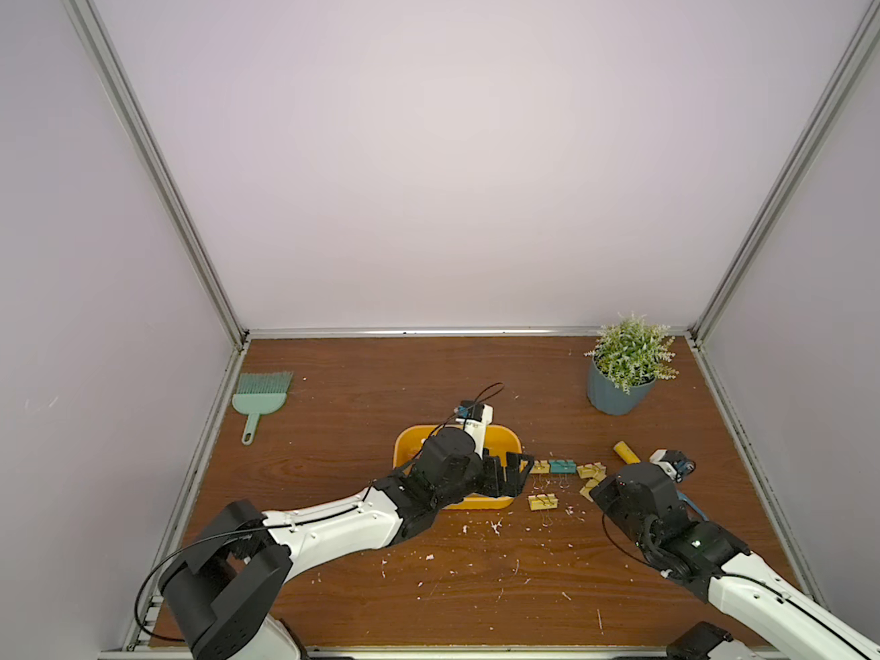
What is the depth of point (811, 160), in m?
0.896
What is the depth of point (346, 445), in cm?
103.7
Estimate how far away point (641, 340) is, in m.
0.961
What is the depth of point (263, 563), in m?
0.446
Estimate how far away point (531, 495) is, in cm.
94.6
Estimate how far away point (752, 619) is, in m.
0.515
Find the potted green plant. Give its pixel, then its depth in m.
(631, 352), 0.961 m
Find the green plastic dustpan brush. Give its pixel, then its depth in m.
(258, 395), 1.122 m
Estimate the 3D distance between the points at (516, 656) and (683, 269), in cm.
88.9
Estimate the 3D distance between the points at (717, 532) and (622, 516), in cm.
13.5
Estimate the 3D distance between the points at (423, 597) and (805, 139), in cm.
106.2
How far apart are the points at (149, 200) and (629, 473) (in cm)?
99.4
